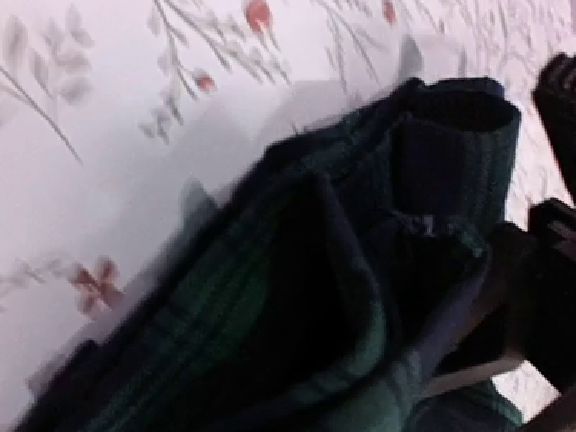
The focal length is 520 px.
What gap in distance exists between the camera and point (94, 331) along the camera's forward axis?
109mm

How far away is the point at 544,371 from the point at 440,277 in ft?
0.292

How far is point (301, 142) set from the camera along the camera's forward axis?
6.16 inches

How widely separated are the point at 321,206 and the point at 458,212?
0.178 ft

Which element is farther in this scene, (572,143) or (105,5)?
(572,143)

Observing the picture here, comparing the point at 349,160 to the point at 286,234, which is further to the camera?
the point at 349,160

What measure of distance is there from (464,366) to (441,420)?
0.025 metres

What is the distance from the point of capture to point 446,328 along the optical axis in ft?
0.456

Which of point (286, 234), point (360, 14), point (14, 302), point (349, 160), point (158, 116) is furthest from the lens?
point (360, 14)

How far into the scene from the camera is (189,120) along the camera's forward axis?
0.418 ft

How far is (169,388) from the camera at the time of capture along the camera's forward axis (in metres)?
0.116

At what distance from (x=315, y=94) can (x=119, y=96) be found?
7.1 centimetres

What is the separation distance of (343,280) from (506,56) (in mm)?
256

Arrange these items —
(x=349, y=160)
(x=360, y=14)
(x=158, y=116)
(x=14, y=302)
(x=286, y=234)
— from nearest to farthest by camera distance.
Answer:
(x=14, y=302)
(x=158, y=116)
(x=286, y=234)
(x=349, y=160)
(x=360, y=14)

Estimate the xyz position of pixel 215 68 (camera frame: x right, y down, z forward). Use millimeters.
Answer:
(-19, -39, 133)

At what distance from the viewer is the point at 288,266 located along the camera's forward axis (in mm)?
141

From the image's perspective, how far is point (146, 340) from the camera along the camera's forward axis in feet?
0.376

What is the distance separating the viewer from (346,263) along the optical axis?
0.433 ft

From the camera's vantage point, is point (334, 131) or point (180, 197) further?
point (334, 131)

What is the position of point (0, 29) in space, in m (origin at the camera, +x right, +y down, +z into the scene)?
(-0.056, -0.038, 0.090)

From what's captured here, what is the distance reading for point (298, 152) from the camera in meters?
0.154

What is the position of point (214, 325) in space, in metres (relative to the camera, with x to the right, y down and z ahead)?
(-0.018, 0.027, 0.125)

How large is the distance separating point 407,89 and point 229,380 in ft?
0.436
